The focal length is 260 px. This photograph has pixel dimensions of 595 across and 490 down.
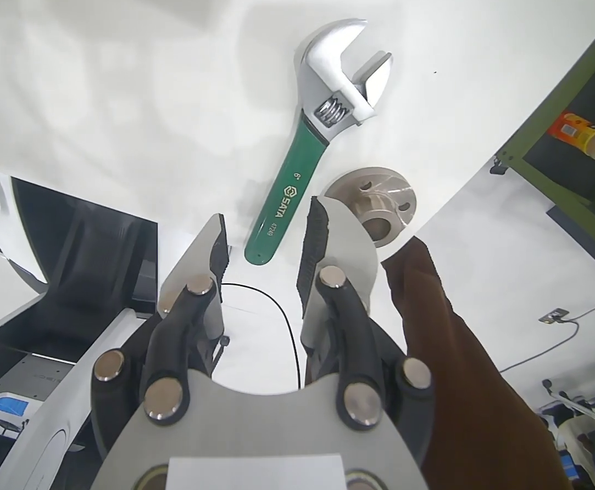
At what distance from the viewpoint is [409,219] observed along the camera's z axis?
169 millimetres

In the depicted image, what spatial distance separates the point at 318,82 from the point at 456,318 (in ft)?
2.12

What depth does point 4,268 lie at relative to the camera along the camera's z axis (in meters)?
1.07

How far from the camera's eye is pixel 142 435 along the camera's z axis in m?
0.05

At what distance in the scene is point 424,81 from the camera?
119 mm

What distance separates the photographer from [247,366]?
1664mm

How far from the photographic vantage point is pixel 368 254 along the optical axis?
10.3cm

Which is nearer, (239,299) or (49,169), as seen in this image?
(49,169)

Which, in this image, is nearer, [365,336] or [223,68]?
[365,336]

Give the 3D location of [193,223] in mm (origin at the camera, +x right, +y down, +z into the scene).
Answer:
(-75, -15, 179)

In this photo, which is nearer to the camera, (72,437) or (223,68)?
(223,68)

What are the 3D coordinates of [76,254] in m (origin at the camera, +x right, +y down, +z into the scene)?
(-0.519, 0.025, 0.557)

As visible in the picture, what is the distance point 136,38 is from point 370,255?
0.14 meters

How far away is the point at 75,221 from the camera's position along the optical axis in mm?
560

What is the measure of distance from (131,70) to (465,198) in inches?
41.78

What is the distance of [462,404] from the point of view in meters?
0.44

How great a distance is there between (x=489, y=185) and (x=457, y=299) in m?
0.62
